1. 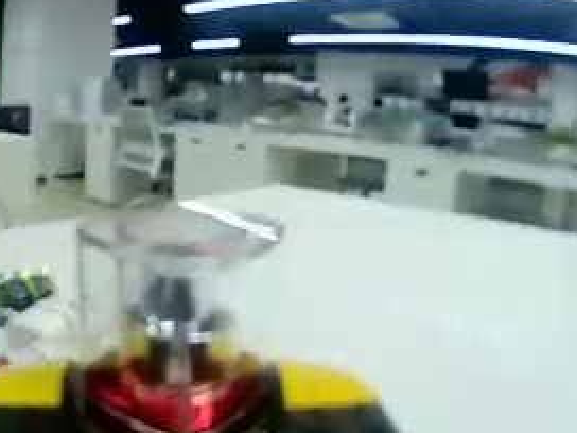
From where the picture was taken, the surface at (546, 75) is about 4.2 m away.
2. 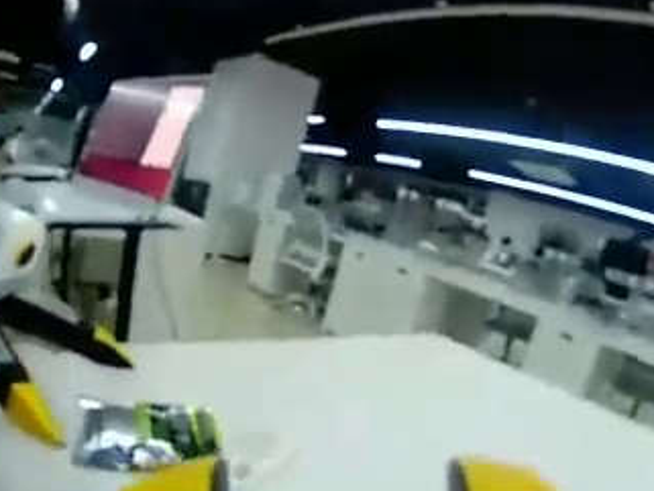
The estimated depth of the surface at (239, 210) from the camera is 4.8 m.
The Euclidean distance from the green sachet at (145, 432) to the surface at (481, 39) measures 3.5 m.
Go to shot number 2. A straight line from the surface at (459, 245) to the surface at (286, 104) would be 2.7 m long.
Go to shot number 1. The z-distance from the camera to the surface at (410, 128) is 4.8 m.
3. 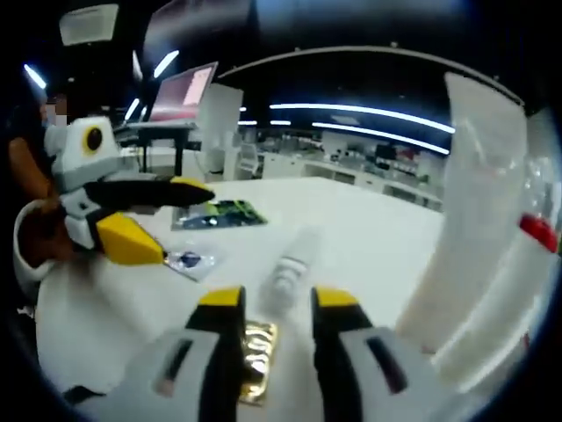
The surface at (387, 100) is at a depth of 3.0 m.
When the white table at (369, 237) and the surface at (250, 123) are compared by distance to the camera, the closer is the white table at (369, 237).
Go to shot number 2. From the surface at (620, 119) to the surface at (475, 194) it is 2.2 m.
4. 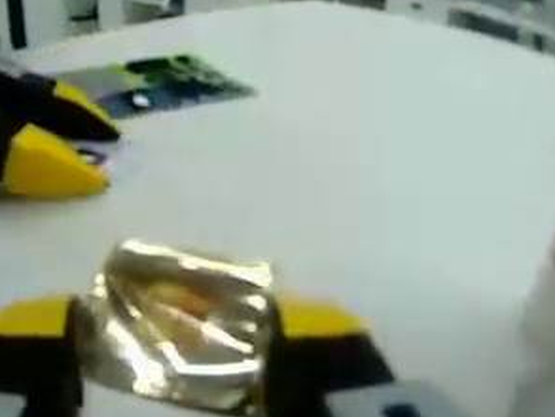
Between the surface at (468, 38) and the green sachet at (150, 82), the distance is 0.7 m.
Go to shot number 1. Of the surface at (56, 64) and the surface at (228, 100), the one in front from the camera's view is the surface at (56, 64).
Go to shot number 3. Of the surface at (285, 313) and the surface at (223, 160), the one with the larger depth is the surface at (223, 160).
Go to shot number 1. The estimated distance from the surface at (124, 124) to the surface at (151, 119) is 0.3 m.
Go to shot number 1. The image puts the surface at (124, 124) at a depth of 3.4 m.
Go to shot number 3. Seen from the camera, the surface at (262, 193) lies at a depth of 0.5 m.
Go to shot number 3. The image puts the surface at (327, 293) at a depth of 0.1 m.
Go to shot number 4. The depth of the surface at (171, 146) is 0.2 m.
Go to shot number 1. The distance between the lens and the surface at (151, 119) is 3.3 m.
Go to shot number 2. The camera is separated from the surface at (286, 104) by 4.9 m.
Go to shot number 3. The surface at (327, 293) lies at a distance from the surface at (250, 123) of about 5.5 m.
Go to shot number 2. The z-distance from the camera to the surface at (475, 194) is 5.0 m.
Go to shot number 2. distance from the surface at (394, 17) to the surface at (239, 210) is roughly 2.7 m
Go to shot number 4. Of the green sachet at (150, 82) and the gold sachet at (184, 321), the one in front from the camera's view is the gold sachet.
